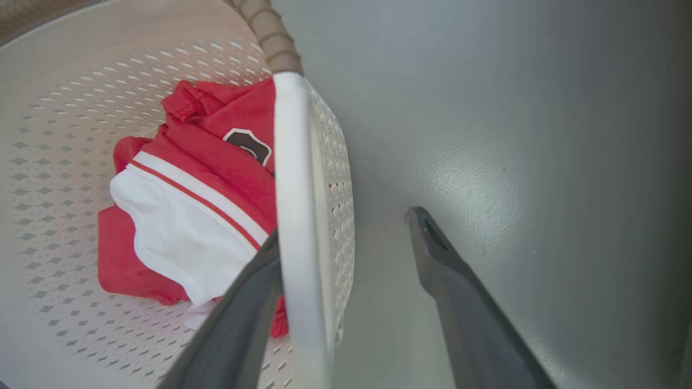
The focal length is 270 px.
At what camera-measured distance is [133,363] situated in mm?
189

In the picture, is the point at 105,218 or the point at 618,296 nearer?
the point at 618,296

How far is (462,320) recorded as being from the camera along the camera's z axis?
0.07 meters

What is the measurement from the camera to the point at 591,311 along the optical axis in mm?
189

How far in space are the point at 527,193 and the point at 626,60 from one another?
4.35 inches

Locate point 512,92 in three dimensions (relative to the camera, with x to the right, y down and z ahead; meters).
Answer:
(0.122, -0.073, 0.192)

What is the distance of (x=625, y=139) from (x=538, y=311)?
0.14m

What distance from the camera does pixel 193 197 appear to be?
0.19 meters

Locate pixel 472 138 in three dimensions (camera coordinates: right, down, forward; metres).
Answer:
(0.096, -0.042, 0.202)

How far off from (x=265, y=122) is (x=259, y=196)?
2.10 inches

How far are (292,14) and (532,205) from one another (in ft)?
0.83

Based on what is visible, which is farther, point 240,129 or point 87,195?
point 87,195

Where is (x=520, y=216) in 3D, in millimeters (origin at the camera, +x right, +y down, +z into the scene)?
(131, 18, 197)

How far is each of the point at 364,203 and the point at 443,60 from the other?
0.13 meters

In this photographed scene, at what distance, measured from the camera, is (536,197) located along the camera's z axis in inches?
7.60

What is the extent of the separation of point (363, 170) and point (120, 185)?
20.1cm

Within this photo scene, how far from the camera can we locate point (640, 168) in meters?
0.17

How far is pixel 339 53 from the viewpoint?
22.3 cm

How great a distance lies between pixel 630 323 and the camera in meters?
0.18

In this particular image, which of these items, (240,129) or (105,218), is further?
(105,218)

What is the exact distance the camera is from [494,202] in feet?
0.66
